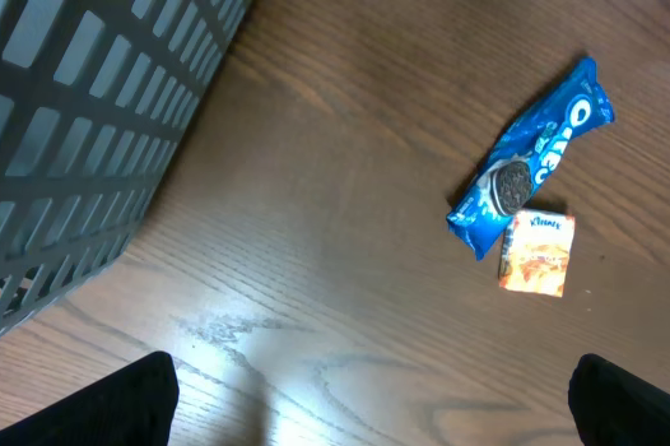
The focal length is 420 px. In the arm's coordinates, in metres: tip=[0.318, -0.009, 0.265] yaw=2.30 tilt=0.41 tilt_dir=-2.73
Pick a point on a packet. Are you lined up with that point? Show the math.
Packet: at (573, 110)
Spot straight below the gripper: (327, 248)
Error right in the image ≈ 0.199 m
Error up in the image ≈ 0.118 m
Image right, in the arm's axes = (cos(yaw), sin(yaw)) = (cos(2.30), sin(2.30)) = (-0.666, 0.746)
Image up, in the arm's axes = (-sin(yaw), cos(yaw)) = (-0.746, -0.666)
Move = error right * image right + error up * image up = 0.199 * (-0.666, 0.746) + 0.118 * (-0.746, -0.666) = (-0.221, 0.070) m
Target = tip + move = (0.318, -0.009) + (-0.221, 0.070) = (0.097, 0.061) m
Length of the move = sqrt((-0.221)^2 + 0.070^2) = 0.232 m
Lined up (within 0.02 m)? 0.232 >= 0.02, so no
